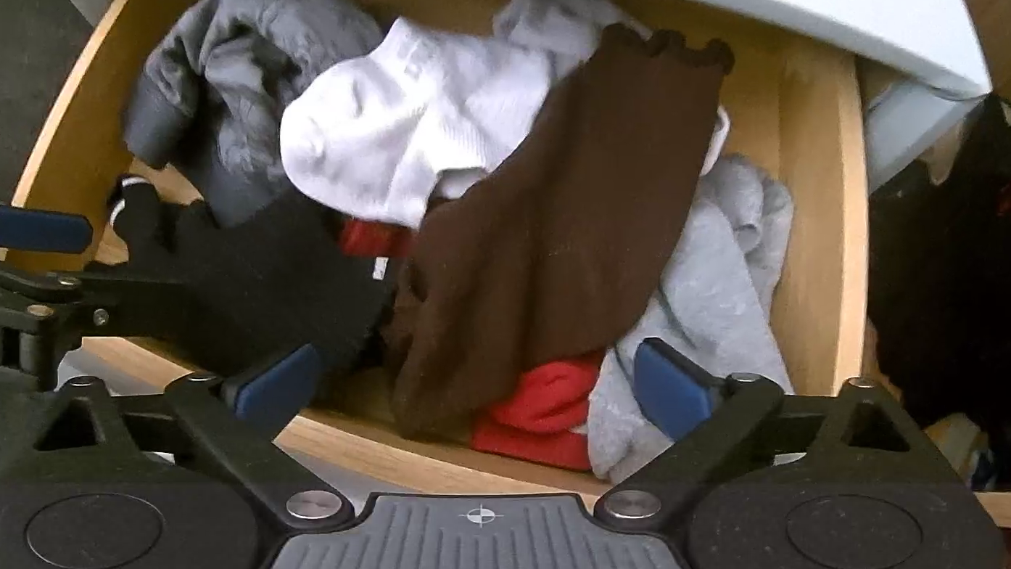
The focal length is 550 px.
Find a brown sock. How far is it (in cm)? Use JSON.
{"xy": [573, 220], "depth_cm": 21.2}
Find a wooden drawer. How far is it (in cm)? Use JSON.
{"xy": [819, 220], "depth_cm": 21.8}
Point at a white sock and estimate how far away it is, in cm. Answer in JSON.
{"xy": [413, 125], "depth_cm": 21.3}
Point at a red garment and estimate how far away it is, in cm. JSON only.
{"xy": [544, 408], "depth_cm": 19.9}
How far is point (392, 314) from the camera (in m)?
0.208
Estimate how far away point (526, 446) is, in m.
0.205
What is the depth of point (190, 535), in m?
0.049
